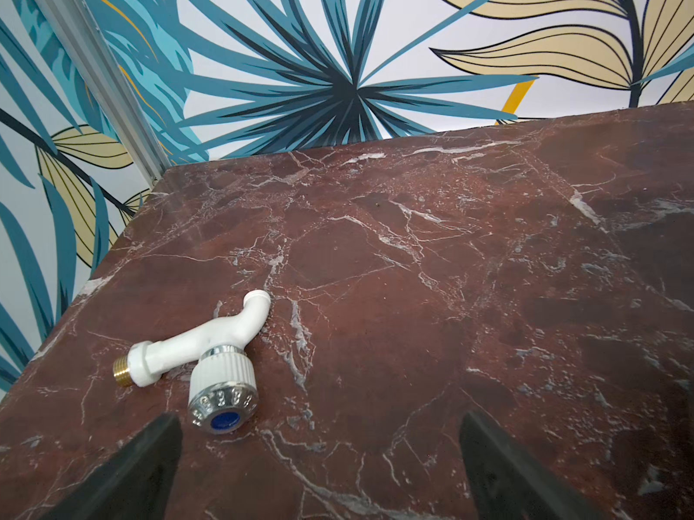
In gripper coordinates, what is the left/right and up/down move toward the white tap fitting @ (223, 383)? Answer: It's 0.052 m left and 0.040 m down.
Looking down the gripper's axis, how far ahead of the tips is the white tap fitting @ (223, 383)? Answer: Around 0.050 m to go.
